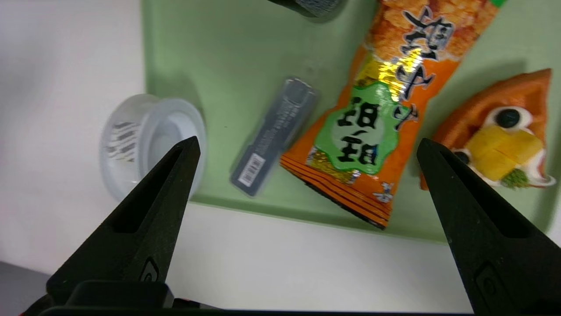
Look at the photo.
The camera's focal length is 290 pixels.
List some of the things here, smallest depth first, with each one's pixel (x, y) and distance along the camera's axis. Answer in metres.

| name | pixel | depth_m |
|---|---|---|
| orange snack packet | [355, 156] | 0.216 |
| clear plastic container | [143, 128] | 0.220 |
| green tray | [229, 59] | 0.284 |

